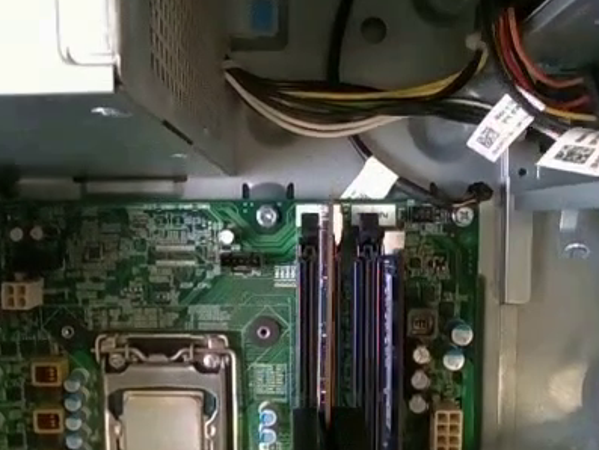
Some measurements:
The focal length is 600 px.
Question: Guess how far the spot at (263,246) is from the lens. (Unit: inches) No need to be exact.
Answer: 9 in

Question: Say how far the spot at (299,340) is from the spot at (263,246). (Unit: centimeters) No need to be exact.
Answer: 4 cm

